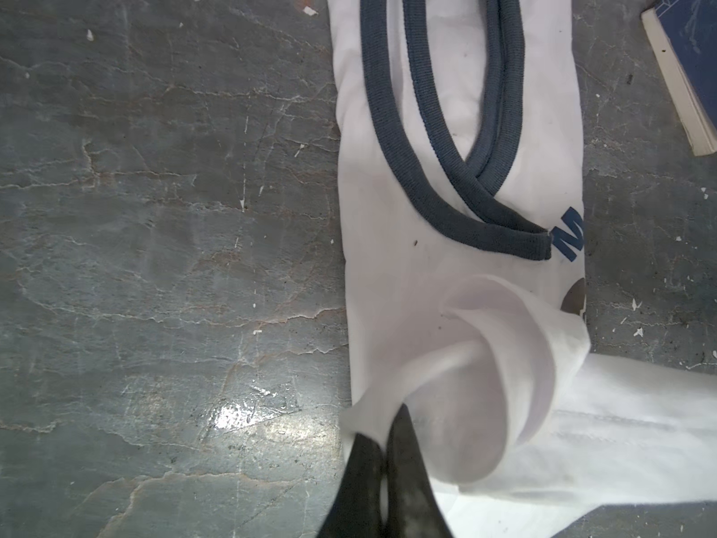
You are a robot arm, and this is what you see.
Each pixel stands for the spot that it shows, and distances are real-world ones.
What is the direct line distance between the spot at 78,483 and the spot at 682,118?
=> 19.2 inches.
Could you estimate how far the spot at 46,303 is from the camera?
=> 6.4 inches.
how far away is the spot at 382,518 from the camera in this shot
=> 2.7 inches.
Can you tell how far the spot at 90,370 is from the camera?
=> 6.6 inches.
Depth of the spot at 693,359 from the viewer?
=> 10.3 inches.
What distance separates the spot at 78,483 from the camera?
=> 6.8 inches.
